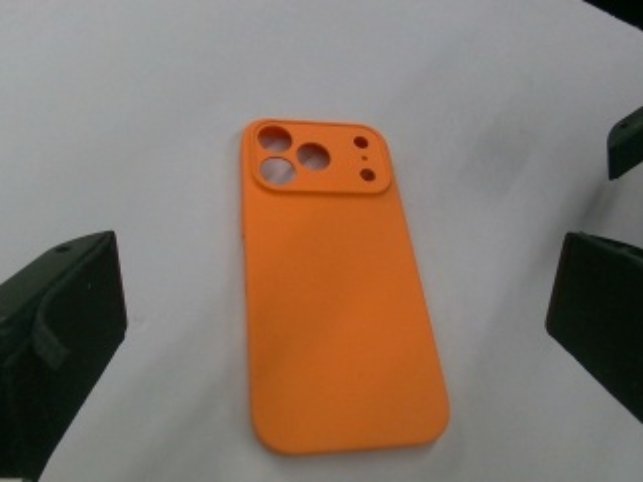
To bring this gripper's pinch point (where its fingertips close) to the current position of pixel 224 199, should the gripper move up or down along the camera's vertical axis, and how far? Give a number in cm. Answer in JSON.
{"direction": "up", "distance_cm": 2.1}

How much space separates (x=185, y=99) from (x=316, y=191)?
0.300ft

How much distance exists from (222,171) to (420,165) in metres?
0.106

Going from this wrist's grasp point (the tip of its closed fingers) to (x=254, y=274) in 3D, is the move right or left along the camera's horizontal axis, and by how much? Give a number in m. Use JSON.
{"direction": "left", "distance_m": 0.029}

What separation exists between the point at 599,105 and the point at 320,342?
254 mm

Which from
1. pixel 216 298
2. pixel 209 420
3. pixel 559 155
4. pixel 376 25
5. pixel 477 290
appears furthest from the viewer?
pixel 376 25

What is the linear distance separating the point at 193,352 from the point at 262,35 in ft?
0.638

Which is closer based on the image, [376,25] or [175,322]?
[175,322]

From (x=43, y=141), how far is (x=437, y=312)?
0.650ft

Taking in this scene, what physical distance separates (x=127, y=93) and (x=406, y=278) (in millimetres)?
168

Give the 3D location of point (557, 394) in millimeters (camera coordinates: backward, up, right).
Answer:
(-192, -65, 100)

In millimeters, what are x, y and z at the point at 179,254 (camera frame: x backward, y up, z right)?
(-184, -6, -61)

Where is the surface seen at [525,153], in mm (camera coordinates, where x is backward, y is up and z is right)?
(-259, 50, 117)

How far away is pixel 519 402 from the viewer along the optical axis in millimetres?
186

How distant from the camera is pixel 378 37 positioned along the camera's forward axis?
0.931 ft

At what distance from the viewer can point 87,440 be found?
0.473 ft

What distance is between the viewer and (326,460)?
6.26 inches

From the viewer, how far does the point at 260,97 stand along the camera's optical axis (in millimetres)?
238

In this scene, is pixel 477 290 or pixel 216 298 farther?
pixel 477 290

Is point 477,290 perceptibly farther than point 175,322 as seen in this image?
Yes

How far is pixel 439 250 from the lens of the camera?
21.4cm

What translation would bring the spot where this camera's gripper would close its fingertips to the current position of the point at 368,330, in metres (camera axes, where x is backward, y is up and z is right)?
(-0.062, -0.033, 0.017)

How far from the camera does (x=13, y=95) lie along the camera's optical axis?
20.4cm

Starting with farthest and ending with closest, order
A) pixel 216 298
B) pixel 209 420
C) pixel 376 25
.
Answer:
pixel 376 25
pixel 216 298
pixel 209 420

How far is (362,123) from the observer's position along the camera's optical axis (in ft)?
0.801

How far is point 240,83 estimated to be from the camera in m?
0.239

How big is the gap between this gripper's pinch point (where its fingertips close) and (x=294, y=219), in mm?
81
